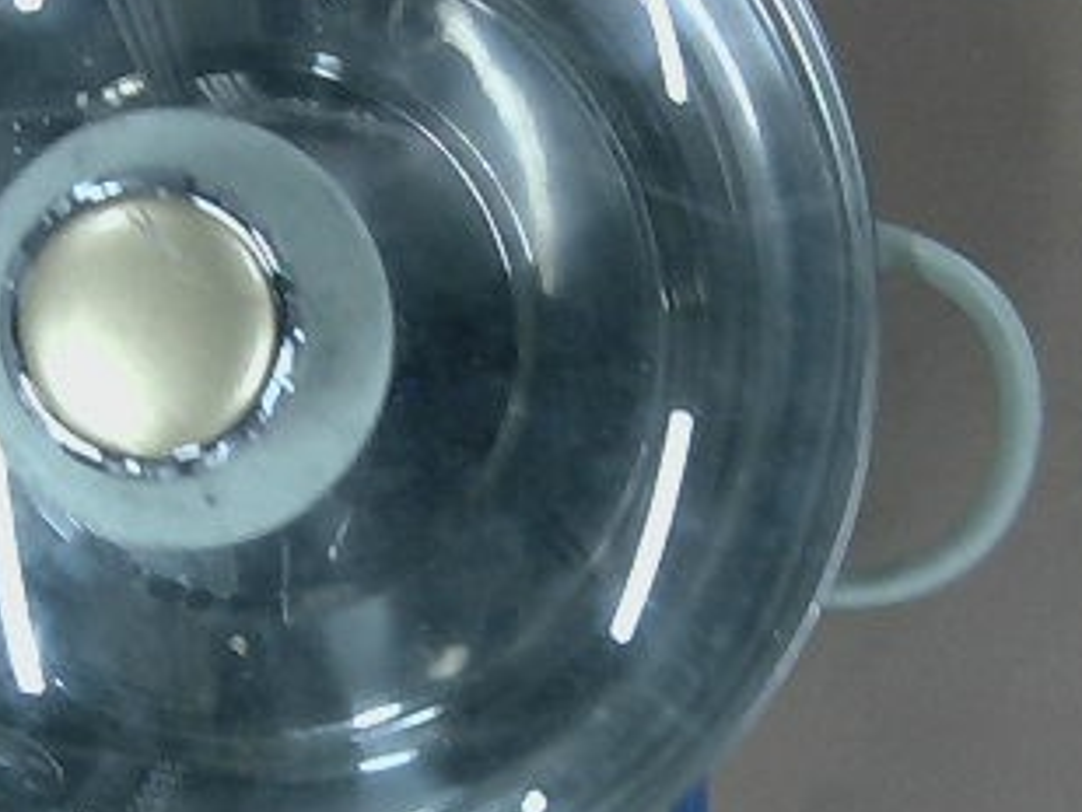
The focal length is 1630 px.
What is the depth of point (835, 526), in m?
0.292
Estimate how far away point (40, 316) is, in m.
0.232
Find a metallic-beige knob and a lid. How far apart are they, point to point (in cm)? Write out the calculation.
Metallic-beige knob: pixel (145, 299), depth ~ 23.1 cm
Lid: pixel (215, 243), depth ~ 23.0 cm
Difference in the image plane ~ 1.3 cm
Depth difference = 23.1 - 23.0 = 0.1 cm
Total distance = sqrt(difference in the image plane**2 + depth difference**2) = sqrt(1.3**2 + 0.1**2) = 1.3 cm
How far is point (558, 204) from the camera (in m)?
0.364
